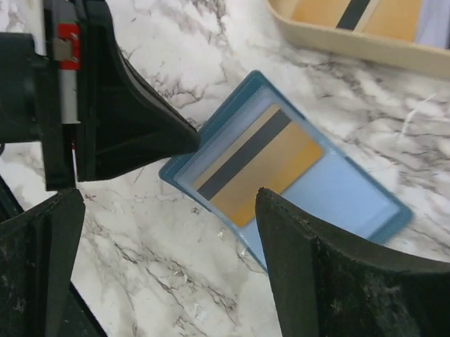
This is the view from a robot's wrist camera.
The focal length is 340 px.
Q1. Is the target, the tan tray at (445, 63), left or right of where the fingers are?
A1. right

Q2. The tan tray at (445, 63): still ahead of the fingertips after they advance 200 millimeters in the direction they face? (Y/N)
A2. N

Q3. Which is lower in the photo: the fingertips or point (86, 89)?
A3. the fingertips

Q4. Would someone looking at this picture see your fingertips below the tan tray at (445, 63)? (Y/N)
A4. Y

